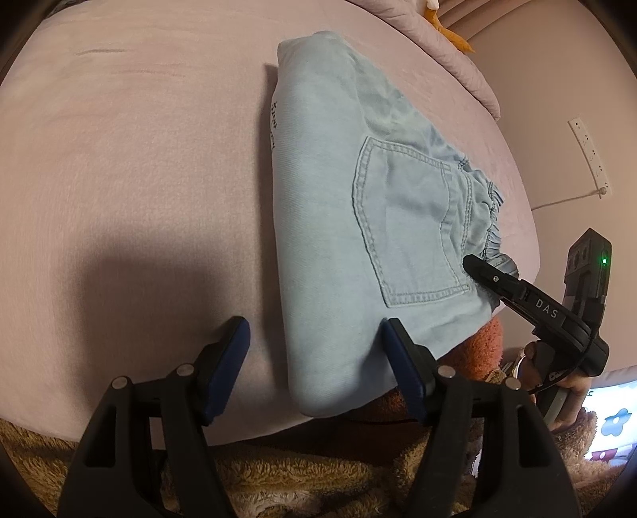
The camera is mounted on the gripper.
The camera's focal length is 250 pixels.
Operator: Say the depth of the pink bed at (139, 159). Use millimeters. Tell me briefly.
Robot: The pink bed at (139, 159) sits 92 mm from the camera.
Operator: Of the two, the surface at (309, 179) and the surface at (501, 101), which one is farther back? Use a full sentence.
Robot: Checking the surface at (309, 179) against the surface at (501, 101), the farther from the camera turns out to be the surface at (501, 101).
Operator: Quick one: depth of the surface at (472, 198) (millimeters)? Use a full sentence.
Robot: The camera sees the surface at (472, 198) at a depth of 195 mm.
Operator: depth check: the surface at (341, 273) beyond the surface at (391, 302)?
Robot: No
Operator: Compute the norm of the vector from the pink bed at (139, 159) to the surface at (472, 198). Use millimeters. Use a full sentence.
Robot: Taking depth into account, the pink bed at (139, 159) and the surface at (472, 198) are 259 mm apart.
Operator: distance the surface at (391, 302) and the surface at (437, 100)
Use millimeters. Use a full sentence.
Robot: In the real scene, the surface at (391, 302) and the surface at (437, 100) are separated by 411 mm, point to point.
